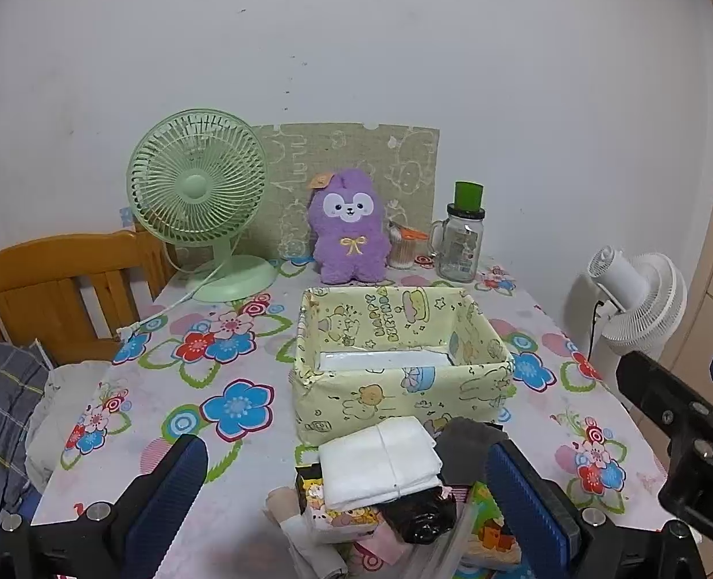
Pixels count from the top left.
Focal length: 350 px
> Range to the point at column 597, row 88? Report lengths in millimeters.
Somewhere near 611 millimeters.
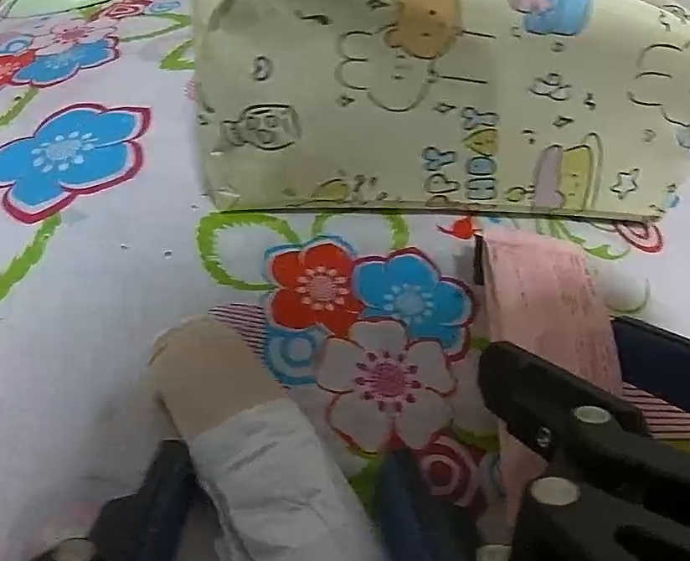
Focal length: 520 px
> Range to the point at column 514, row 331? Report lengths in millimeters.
Somewhere near 138 millimeters.
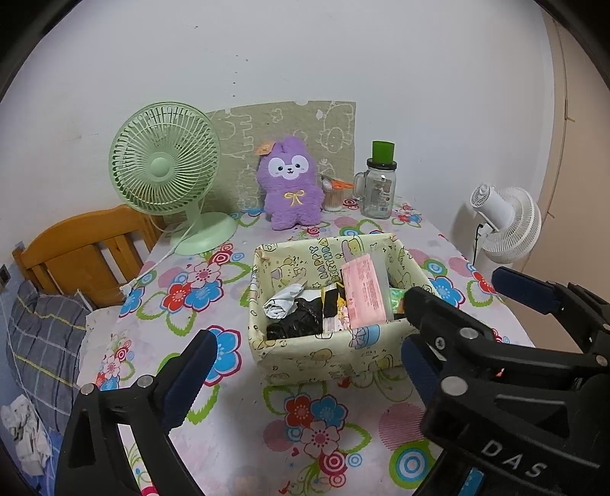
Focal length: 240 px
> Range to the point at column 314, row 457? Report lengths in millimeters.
Somewhere near 180 millimeters.
